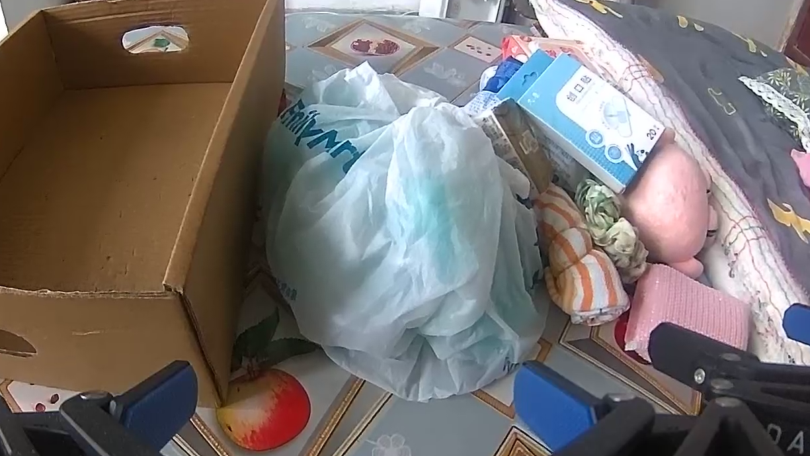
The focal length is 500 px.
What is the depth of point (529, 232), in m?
0.322
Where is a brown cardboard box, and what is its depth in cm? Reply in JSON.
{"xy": [59, 227], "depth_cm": 36.1}
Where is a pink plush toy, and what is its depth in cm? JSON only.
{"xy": [672, 215], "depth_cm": 34.3}
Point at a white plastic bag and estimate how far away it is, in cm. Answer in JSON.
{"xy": [404, 245], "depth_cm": 27.0}
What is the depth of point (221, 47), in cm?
48.2
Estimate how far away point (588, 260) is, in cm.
32.5
